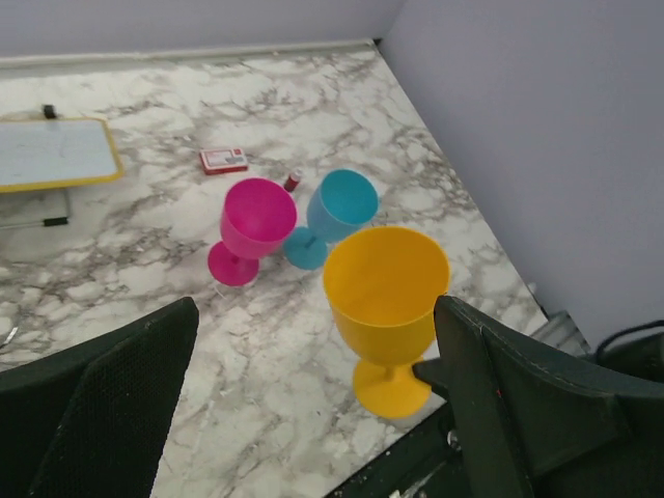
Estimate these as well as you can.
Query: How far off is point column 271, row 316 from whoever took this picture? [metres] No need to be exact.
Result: About 0.59m from the camera.
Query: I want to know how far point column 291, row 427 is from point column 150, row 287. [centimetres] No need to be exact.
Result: Around 26cm, point to point.
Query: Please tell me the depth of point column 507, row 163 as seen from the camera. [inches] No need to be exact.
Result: The depth is 33in.
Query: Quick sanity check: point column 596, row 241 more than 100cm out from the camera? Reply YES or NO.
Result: NO
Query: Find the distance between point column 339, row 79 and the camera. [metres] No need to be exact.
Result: Looks like 0.85m.
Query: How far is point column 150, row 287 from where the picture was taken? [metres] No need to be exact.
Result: The camera is 0.54m from point column 150, row 287.
